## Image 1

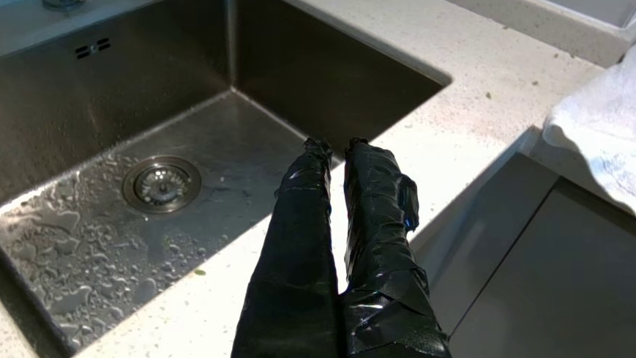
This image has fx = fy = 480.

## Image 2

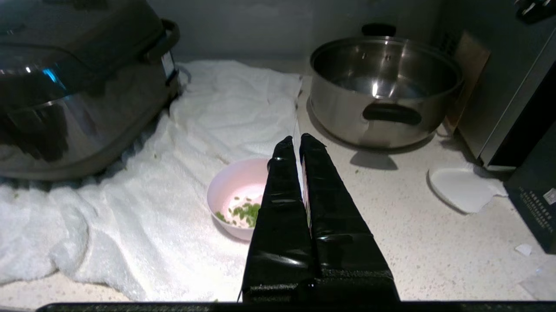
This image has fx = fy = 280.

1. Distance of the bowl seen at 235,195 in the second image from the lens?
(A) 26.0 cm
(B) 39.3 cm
B
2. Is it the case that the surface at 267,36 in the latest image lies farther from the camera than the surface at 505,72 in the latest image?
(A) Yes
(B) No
A
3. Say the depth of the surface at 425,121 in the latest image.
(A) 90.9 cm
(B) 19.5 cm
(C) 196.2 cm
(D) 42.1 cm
D
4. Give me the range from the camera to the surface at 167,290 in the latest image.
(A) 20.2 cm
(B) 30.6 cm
B
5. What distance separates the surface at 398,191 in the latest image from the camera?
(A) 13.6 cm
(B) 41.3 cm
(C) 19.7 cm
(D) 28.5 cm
B
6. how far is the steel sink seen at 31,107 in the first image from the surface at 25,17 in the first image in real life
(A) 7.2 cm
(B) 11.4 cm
B
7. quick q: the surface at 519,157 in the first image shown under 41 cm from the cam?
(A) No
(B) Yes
A
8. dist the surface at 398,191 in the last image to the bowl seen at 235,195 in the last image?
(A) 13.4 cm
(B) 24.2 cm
B
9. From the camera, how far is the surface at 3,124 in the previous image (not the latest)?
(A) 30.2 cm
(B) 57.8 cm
B
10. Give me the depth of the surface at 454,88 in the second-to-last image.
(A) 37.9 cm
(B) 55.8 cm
B
